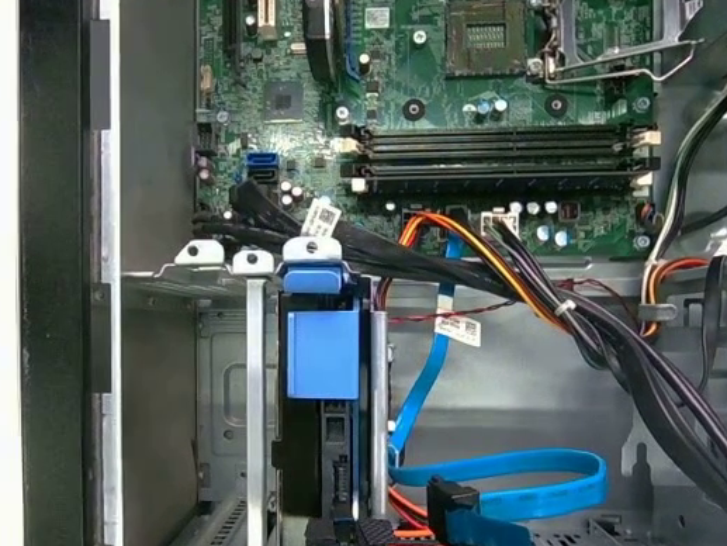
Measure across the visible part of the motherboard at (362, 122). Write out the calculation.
True size ≈ 24.4 cm
Edge pixels: (197, 122), (653, 122)
Apparent size = 653 - 197 = 456 px
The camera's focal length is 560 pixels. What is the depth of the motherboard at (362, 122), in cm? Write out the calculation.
Depth = focal length * true size / apparent size = 560 * 24.4 / 456 = 30.0 cm
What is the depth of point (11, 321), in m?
0.346
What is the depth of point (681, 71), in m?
0.284
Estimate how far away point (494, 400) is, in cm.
31.8
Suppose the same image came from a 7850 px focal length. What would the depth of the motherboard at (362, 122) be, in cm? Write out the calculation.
Depth = focal length * true size / apparent size = 7850 * 24.4 / 456 = 420.0 cm
